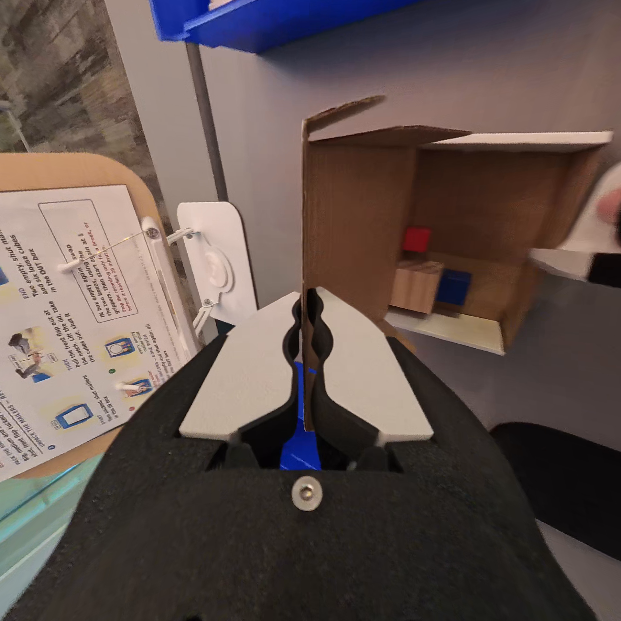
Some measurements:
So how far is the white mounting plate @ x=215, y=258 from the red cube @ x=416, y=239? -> 33.5 centimeters
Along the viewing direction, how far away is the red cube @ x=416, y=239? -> 24.3 centimeters
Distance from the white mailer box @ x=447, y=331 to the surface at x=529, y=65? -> 20.0 centimeters
